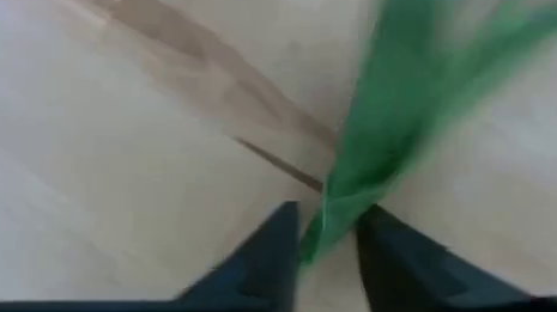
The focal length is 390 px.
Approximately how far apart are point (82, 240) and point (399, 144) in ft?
0.33

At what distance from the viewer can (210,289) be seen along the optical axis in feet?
0.20

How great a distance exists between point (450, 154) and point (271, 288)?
0.213 feet

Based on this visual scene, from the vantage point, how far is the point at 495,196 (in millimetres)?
100

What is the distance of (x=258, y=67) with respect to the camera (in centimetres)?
11.0

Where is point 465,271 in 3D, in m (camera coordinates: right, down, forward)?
(0.032, 0.020, 0.065)

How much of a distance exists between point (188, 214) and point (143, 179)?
0.057 feet

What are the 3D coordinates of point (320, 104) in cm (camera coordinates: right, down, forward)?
(1.2, -1.4, 10.8)

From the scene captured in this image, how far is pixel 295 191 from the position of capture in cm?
11.1

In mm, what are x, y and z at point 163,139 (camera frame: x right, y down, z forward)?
(-34, -5, 117)

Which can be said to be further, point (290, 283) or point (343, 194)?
point (343, 194)

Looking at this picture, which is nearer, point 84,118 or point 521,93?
point 521,93

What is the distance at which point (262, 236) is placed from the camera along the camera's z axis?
82 millimetres

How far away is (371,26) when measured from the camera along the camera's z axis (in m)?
0.10

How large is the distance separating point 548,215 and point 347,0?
0.256 feet

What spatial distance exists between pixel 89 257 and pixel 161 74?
0.203 ft

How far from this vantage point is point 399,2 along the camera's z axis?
100mm

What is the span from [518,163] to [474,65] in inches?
1.11

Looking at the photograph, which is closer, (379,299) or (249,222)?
(379,299)

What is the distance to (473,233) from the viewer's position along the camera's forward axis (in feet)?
0.33

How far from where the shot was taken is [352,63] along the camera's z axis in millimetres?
105
